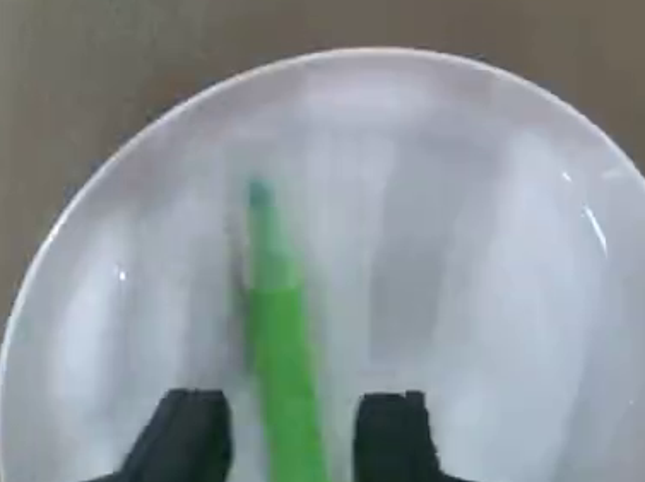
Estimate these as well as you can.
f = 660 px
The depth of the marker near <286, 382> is 0.178 meters.
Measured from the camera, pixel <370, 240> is 0.174 meters away.
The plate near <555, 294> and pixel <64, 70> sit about 0.142 meters from each other.
